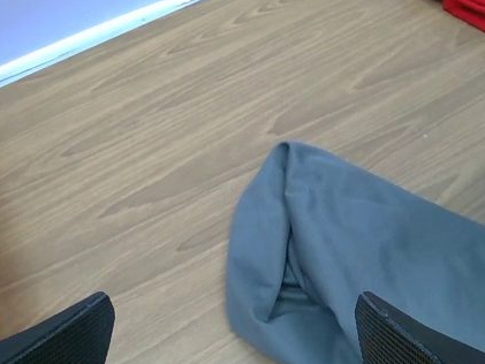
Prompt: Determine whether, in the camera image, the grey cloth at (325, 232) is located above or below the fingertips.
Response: above

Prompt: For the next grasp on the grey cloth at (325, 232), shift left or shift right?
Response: right

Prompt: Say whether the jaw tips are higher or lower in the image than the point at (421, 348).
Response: higher

